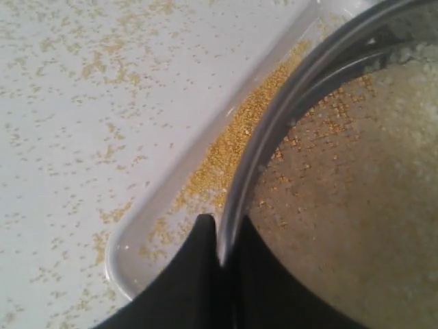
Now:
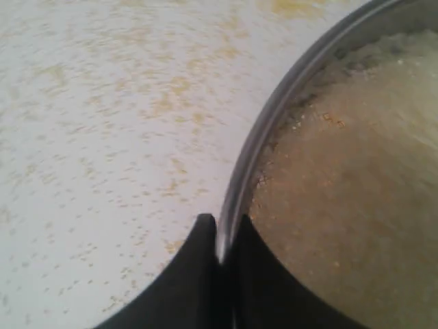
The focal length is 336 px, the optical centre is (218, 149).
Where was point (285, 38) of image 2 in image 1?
out of view
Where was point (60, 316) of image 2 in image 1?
out of view
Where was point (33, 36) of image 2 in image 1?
out of view
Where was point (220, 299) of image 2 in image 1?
on the gripper
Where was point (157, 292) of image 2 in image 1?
on the gripper
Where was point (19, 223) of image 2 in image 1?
out of view
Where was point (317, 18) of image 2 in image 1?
out of view
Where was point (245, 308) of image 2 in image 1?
on the gripper
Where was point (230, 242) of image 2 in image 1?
on the gripper
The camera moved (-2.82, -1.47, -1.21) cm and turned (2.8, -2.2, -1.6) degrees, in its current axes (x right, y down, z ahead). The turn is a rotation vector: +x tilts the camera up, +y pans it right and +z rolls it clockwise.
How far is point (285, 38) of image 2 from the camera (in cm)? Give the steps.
Match in image 1: out of view, so can't triangulate
Estimated depth ≈ 27.2 cm
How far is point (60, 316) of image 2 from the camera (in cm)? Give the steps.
Match in image 1: out of view, so can't triangulate
Estimated depth ≈ 21.4 cm
